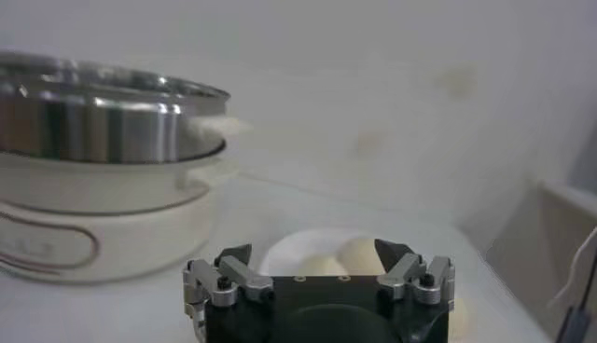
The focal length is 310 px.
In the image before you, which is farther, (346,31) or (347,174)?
(347,174)

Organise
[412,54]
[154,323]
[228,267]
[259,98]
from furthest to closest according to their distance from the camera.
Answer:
[259,98] → [412,54] → [154,323] → [228,267]

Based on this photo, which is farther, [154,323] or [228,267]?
[154,323]

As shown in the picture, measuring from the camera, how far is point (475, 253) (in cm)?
59.9

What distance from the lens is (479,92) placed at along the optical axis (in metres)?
0.63

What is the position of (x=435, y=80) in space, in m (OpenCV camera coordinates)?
(0.280, -0.201, 0.638)

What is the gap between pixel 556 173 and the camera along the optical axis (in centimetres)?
65.5

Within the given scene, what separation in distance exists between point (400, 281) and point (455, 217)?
642 mm

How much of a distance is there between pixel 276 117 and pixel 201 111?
38.1cm

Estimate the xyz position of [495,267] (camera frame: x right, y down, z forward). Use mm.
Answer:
(469, 218, 733)

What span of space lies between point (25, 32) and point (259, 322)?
0.97m

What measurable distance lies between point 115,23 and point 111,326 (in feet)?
2.26

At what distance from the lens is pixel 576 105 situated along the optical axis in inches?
24.19

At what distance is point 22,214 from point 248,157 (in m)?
0.48

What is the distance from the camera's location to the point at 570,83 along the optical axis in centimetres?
60.5

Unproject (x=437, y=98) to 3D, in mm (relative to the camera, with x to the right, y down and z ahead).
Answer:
(290, -167, 646)

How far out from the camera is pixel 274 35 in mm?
660

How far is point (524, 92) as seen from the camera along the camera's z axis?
0.62 m

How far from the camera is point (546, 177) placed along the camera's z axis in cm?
66.0

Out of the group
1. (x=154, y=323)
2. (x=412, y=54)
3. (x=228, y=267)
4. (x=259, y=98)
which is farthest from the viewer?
(x=259, y=98)

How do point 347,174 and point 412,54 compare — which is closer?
point 412,54

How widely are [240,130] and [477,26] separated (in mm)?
540

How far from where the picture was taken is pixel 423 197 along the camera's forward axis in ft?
2.32
